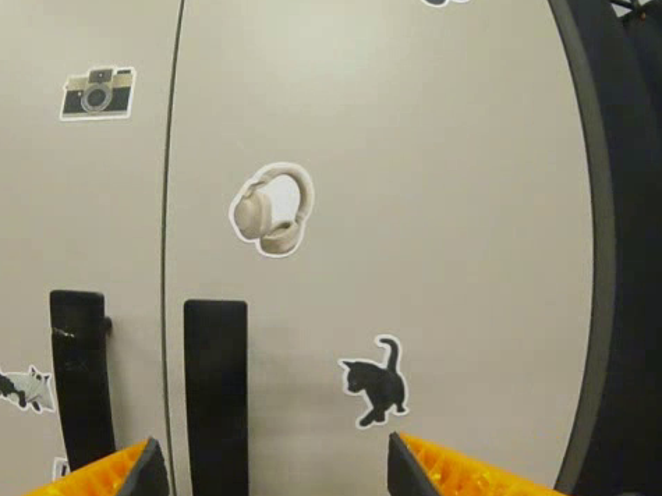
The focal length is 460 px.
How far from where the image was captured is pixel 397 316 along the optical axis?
0.804 ft

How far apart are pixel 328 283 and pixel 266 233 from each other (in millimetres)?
46

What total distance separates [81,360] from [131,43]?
0.747 feet

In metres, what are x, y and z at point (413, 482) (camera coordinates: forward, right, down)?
(0.122, 0.029, 0.084)

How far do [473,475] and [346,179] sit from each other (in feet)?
0.601

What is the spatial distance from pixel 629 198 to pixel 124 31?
407 mm

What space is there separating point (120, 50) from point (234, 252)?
0.573 feet

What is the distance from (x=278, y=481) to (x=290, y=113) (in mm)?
250

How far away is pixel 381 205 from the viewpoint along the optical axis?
0.248 meters

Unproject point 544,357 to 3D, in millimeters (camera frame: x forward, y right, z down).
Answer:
(248, 135, 76)

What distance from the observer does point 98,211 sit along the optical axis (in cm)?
23.9

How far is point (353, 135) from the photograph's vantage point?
0.818 ft

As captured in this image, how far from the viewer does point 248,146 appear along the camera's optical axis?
24.5cm

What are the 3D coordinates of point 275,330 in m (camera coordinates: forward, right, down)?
(0.239, -0.030, 0.052)

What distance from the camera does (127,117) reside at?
0.243 m

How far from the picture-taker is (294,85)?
0.818ft

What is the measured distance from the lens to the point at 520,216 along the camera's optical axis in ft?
0.827

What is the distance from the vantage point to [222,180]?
0.799ft
